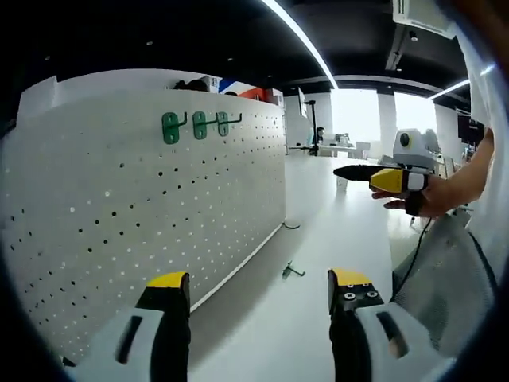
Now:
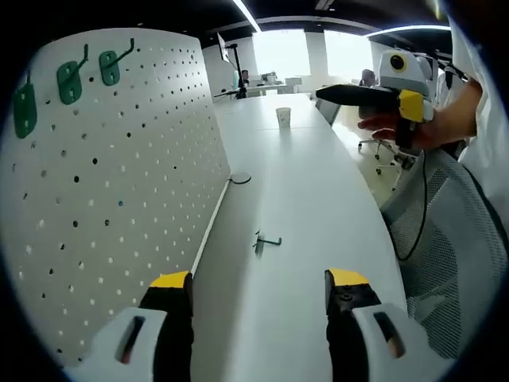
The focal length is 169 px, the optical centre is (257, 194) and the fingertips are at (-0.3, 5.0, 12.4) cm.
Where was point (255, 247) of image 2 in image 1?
[283, 272]
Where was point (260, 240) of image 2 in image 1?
[289, 268]
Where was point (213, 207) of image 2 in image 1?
[261, 240]
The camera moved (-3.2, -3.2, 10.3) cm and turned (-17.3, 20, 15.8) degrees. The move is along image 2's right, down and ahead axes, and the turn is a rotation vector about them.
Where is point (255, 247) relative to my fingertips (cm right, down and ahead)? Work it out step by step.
Match in image 1: (283, 272)
Lens distortion: too large to triangulate
Estimated depth ≈ 27.2 cm
Right of the camera ≈ -0.2 cm
Down from the camera ≈ 8.8 cm
Offset = (right, down, depth) − fingertips = (-0.2, 8.8, 27.2) − (-0.3, 5.0, 12.4) = (0.1, 3.8, 14.8) cm
Would closing now pinch that exact spot? no
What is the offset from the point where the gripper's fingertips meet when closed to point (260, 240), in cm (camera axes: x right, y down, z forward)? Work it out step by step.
Match in image 1: (289, 268)
Lens distortion: too large to triangulate
Estimated depth ≈ 28.0 cm
Right of the camera ≈ 0.6 cm
Down from the camera ≈ 7.8 cm
Offset = (right, down, depth) − fingertips = (0.6, 7.8, 28.0) − (-0.3, 5.0, 12.4) = (0.9, 2.8, 15.6) cm
Would closing now pinch that exact spot? no
